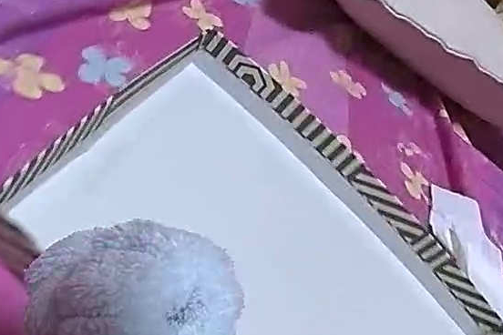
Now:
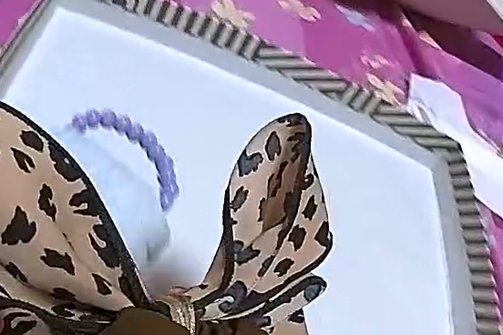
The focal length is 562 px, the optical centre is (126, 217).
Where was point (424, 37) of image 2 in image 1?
[457, 130]
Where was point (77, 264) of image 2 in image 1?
moved
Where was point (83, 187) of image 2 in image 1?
moved
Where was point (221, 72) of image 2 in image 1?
[270, 143]
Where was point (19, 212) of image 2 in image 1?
moved
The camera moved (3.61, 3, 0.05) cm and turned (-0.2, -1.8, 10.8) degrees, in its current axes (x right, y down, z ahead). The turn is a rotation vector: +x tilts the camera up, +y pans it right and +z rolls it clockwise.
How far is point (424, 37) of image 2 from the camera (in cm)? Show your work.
Match in image 1: (457, 130)
Lens distortion: too large to triangulate
Estimated depth ≈ 55.6 cm
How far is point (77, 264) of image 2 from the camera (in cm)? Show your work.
Match in image 1: it moved, so can't triangulate
Estimated depth ≈ 12.0 cm
